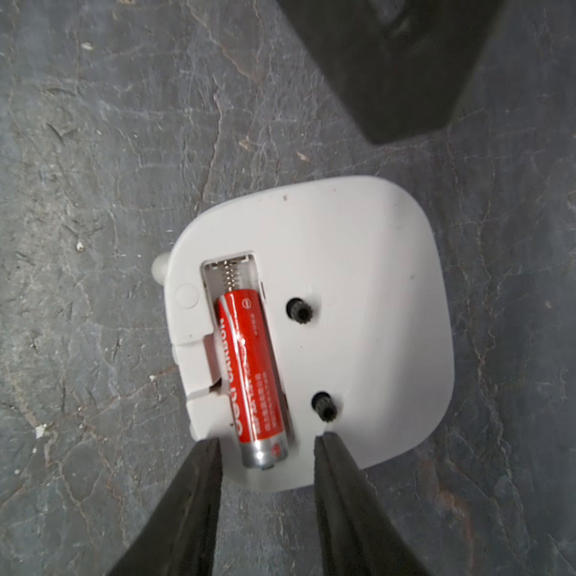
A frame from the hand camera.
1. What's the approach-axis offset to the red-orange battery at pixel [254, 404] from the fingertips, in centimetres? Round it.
1 centimetre along the approach axis.
